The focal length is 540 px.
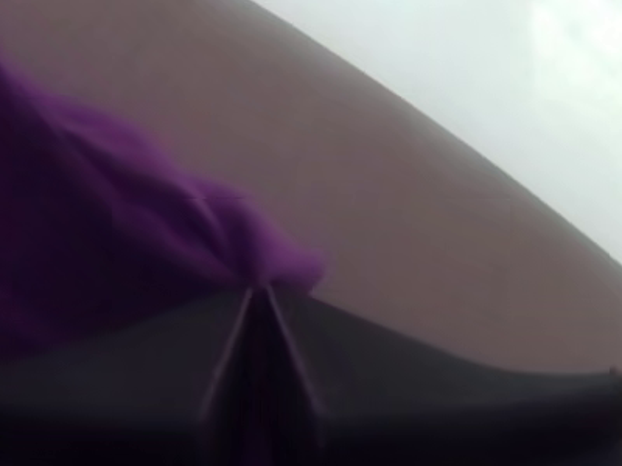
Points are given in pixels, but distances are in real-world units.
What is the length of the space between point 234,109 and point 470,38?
125 mm

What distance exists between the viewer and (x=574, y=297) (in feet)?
0.723

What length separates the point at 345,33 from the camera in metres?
0.229

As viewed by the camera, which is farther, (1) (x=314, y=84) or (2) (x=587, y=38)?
(2) (x=587, y=38)

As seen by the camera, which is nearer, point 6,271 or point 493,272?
point 6,271

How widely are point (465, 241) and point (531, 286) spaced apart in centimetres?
3.7

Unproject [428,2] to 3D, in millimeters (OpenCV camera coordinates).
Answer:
(61, -113, 244)

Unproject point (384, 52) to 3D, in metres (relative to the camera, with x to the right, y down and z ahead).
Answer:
(0.034, -0.081, 0.231)

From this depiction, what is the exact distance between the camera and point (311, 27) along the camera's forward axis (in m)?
0.226

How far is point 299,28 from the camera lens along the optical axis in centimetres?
22.5

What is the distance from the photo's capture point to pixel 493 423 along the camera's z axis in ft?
0.129

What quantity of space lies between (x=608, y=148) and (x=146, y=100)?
0.228 m

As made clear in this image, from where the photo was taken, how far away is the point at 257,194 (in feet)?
0.664

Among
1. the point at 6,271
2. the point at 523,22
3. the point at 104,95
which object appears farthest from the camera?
the point at 523,22

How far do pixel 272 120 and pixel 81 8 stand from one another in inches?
3.99

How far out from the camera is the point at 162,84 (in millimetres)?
205

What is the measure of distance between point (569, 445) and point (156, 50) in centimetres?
21.2

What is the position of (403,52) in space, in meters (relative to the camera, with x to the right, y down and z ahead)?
(0.044, -0.082, 0.233)

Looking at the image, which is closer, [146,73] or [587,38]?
[146,73]

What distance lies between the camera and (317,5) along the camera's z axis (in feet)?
0.755

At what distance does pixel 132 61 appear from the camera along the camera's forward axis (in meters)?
0.205

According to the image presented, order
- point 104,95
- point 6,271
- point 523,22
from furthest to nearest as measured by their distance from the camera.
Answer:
point 523,22, point 104,95, point 6,271

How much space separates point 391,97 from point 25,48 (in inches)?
6.36
